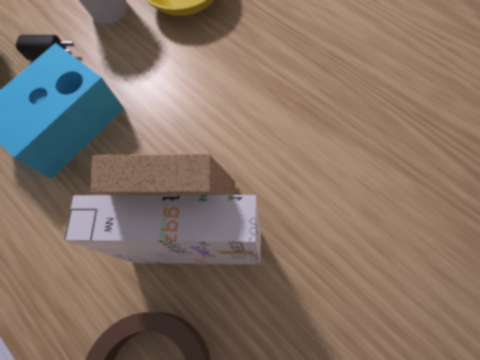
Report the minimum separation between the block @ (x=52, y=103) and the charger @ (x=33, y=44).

1.1 inches

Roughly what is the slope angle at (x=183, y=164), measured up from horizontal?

15°

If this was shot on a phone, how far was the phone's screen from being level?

22°

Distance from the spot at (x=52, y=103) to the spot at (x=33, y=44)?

5.1 inches

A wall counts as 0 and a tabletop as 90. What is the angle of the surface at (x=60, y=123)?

1°

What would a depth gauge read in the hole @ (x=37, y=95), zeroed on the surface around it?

0.3 inches

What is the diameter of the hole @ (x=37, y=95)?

0.8 inches

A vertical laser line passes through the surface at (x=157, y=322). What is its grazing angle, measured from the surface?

90°

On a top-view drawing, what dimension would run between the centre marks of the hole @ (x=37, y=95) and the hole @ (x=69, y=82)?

1.3 inches

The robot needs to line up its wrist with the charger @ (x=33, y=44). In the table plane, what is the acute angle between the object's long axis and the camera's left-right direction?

4°

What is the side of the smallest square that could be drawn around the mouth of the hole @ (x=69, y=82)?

1.1 inches

